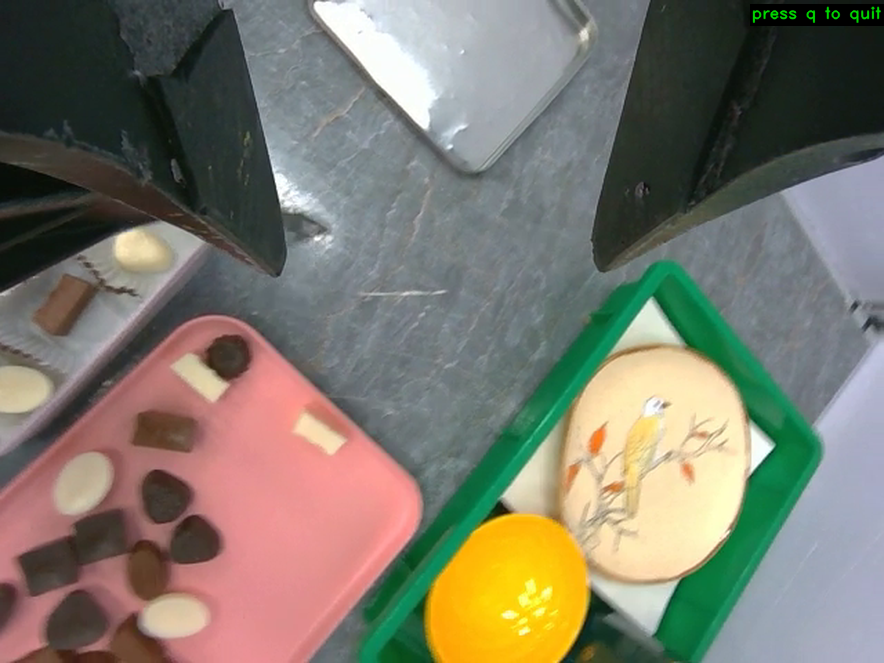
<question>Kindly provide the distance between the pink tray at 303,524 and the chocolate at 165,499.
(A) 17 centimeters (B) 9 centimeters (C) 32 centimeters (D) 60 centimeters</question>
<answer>B</answer>
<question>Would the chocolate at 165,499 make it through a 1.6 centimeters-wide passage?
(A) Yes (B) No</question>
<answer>B</answer>
